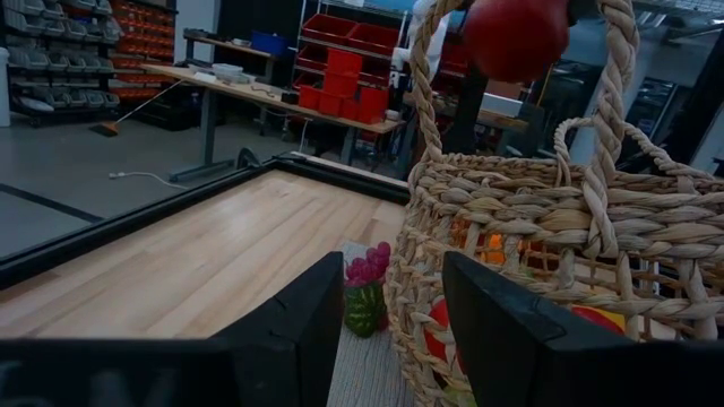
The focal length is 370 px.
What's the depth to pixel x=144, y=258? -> 41 cm.
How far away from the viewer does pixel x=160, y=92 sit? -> I'd say 420 cm.
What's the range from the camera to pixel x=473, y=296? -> It's about 8 cm away.
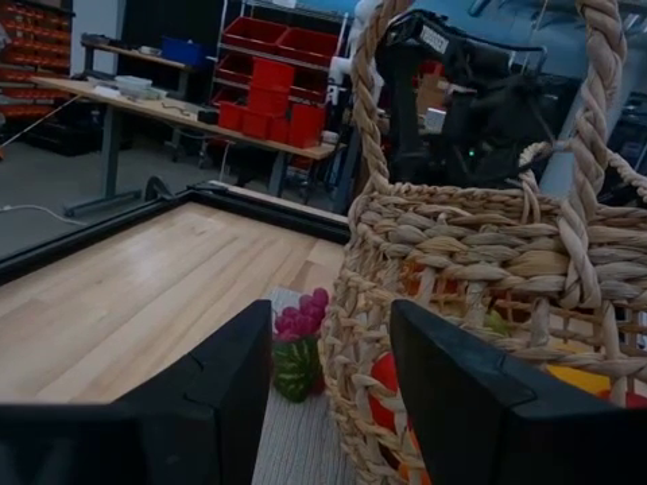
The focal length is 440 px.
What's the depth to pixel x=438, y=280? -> 19 cm.
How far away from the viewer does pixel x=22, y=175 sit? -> I'd say 315 cm.
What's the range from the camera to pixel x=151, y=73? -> It's about 417 cm away.
